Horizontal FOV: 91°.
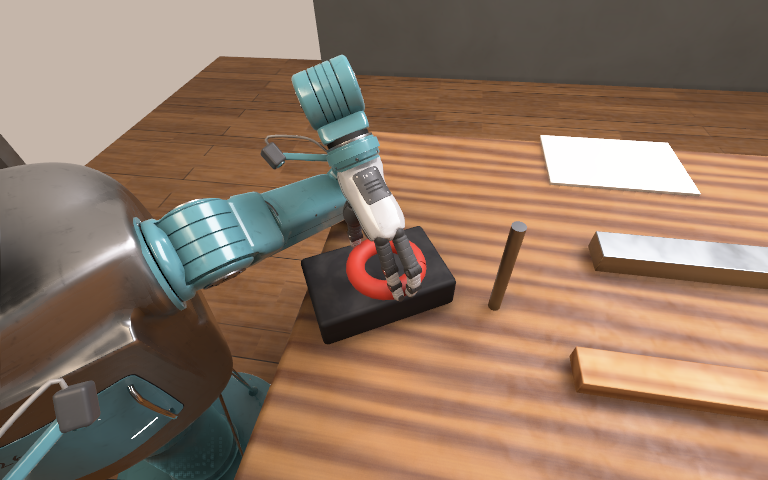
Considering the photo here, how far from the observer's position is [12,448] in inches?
16.27

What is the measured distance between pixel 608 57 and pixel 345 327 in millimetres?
3306

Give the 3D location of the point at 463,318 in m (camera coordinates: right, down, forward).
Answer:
(0.127, 0.125, 0.601)

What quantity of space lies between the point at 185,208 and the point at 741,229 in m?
0.957

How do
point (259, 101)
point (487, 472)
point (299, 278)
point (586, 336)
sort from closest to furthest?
point (487, 472)
point (586, 336)
point (299, 278)
point (259, 101)

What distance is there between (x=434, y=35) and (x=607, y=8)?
4.018 ft

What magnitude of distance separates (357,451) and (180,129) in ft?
9.465

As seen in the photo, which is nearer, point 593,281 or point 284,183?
point 593,281

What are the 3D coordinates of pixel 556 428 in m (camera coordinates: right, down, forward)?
(0.222, 0.242, 0.484)

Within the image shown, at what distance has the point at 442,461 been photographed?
0.462 m

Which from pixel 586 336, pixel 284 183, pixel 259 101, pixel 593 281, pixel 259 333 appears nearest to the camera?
pixel 586 336

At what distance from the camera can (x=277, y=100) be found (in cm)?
301.1

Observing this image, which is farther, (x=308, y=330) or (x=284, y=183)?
(x=284, y=183)

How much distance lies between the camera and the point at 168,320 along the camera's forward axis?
476 millimetres

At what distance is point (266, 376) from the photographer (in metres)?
1.417

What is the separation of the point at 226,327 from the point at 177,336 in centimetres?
115.4

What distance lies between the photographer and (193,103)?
3.015 m

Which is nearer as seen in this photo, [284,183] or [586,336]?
[586,336]

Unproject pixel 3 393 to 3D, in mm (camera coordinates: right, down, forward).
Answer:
(-361, 146, 357)

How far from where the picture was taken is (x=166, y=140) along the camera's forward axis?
262.9cm

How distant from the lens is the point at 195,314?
1.730 ft

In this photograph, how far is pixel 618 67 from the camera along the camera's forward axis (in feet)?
9.590

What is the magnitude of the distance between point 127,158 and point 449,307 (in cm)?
267.3
